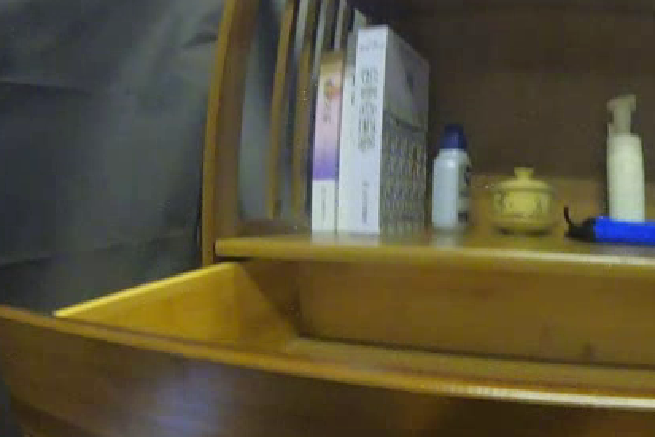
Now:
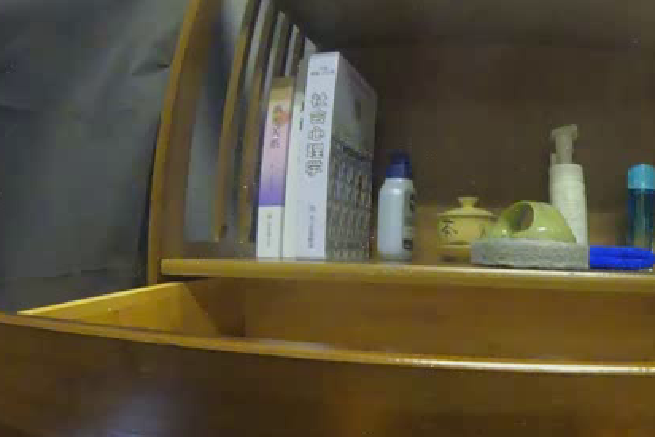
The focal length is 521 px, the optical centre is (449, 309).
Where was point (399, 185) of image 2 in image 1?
[454, 157]
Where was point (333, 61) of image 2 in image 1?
[381, 35]
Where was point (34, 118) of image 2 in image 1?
[83, 96]
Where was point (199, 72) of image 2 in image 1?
[247, 46]
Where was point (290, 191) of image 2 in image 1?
[343, 166]
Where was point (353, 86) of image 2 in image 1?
[404, 59]
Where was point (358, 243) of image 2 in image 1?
[413, 216]
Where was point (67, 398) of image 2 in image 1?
[118, 394]
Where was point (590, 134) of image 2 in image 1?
[649, 104]
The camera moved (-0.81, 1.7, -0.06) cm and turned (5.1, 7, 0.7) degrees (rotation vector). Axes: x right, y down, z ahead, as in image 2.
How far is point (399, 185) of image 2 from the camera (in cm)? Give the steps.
Match in image 1: (454, 157)
Lens distortion: too large to triangulate
Estimated depth ~ 56.1 cm
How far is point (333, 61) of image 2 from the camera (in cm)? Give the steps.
Match in image 1: (381, 35)
Lens distortion: too large to triangulate
Estimated depth ~ 47.7 cm
